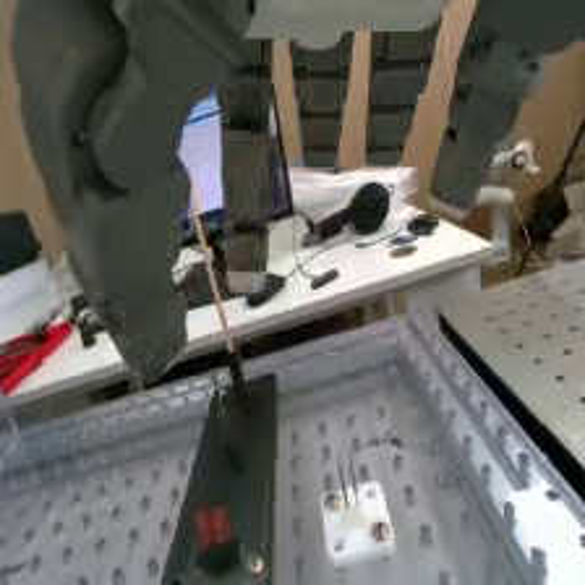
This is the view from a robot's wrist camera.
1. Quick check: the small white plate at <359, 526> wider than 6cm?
no
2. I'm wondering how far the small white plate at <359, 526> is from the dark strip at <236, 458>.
11.3cm
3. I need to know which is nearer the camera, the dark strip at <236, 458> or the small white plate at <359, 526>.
the small white plate
